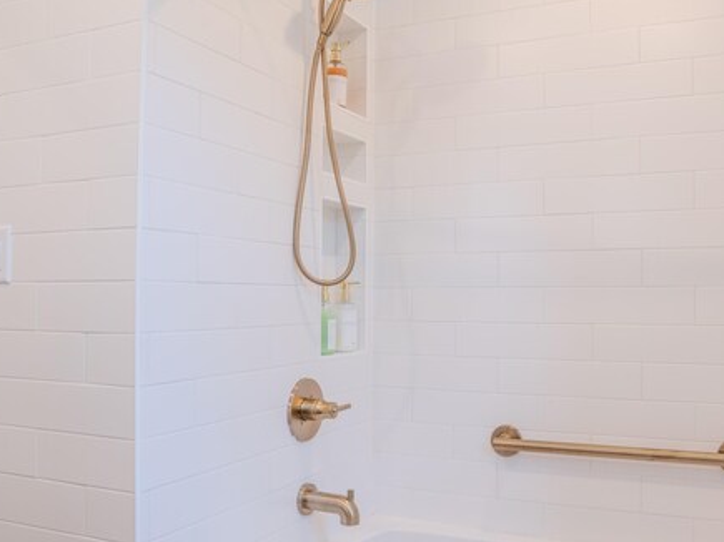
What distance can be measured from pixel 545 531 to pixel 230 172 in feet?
4.11

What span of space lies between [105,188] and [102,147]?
8 centimetres

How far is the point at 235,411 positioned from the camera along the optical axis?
4.94 feet

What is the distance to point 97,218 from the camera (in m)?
1.32

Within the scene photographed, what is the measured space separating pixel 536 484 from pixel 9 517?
1.25 meters

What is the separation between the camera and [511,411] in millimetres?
1870

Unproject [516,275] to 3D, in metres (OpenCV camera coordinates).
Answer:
(0.43, 0.01, 1.88)

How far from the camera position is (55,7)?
1.41 metres

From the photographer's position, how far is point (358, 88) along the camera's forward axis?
2.07 metres

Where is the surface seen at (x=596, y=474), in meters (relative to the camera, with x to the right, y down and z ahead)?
(0.63, 0.55, 1.77)

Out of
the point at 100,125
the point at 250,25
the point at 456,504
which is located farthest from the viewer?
the point at 456,504

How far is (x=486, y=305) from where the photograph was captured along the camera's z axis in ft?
6.28

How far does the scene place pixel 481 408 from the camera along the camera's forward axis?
6.27ft

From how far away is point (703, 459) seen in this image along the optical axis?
1.59 m

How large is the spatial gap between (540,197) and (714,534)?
0.98m

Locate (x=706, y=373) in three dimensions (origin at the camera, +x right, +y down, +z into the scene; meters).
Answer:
(0.87, 0.26, 1.65)

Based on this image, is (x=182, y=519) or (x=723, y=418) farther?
(x=723, y=418)

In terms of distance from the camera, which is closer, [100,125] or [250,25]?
[100,125]

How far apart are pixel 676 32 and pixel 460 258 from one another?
2.71ft

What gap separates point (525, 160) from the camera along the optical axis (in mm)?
1879

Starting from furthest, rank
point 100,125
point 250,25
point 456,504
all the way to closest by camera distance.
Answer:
point 456,504, point 250,25, point 100,125

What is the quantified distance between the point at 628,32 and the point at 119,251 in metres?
1.38
